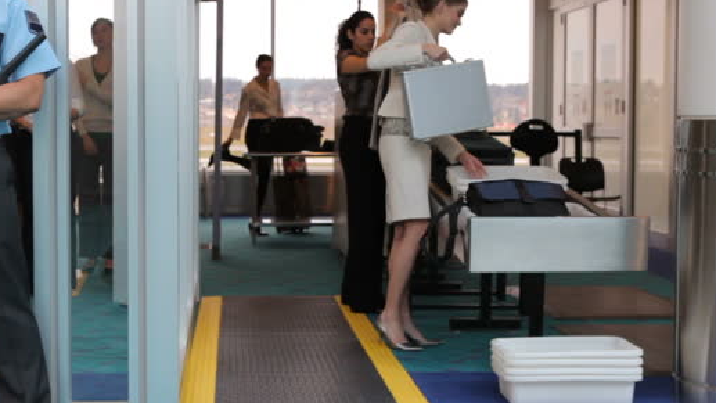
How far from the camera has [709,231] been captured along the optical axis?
4313 mm

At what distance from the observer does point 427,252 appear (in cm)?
701

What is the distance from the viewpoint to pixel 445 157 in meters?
5.84

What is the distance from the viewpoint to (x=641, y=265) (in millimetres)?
4927

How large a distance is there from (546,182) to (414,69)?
76 cm

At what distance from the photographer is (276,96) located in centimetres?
1178

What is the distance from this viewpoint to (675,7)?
10222mm

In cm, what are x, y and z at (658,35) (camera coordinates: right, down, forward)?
(263, -146, 1077)

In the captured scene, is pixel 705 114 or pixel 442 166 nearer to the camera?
pixel 705 114

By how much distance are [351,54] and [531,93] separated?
829 cm

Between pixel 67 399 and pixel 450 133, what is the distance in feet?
6.99

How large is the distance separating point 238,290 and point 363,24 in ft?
6.74

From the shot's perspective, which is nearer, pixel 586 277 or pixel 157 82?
pixel 157 82

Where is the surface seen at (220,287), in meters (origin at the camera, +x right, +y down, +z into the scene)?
(-0.88, 0.55, 7.77)

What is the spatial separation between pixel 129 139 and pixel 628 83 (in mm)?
8545

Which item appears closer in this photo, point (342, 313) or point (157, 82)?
point (157, 82)

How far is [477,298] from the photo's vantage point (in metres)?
7.14

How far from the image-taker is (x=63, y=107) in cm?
363

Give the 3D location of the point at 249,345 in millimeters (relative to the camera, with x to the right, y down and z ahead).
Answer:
(-493, 657, 5500)

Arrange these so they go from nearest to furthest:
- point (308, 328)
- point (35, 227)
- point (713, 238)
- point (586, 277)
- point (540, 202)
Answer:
point (35, 227) → point (713, 238) → point (540, 202) → point (308, 328) → point (586, 277)

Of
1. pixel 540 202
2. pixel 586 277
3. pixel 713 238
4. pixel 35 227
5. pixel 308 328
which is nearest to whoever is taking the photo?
pixel 35 227

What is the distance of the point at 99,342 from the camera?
3653 millimetres

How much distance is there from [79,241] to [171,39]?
684mm
